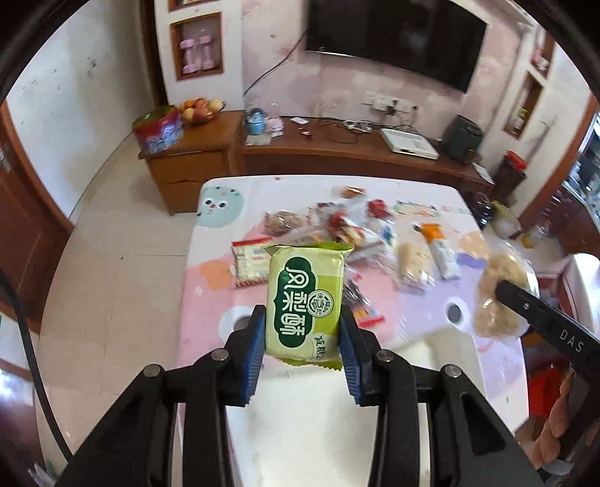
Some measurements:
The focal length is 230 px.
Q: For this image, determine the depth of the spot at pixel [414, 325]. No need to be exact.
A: Roughly 13 in.
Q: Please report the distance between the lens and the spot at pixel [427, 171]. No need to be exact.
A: It's about 46 in away.
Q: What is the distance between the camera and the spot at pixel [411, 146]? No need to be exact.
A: It's about 45 in away.
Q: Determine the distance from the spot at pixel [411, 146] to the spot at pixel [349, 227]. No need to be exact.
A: Estimated: 46 in.
